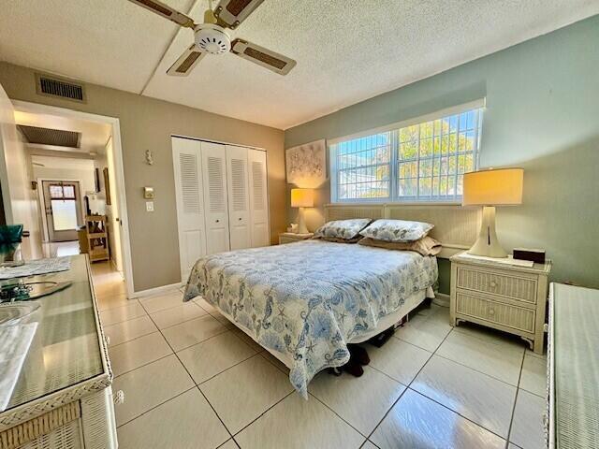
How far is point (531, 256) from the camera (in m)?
1.962
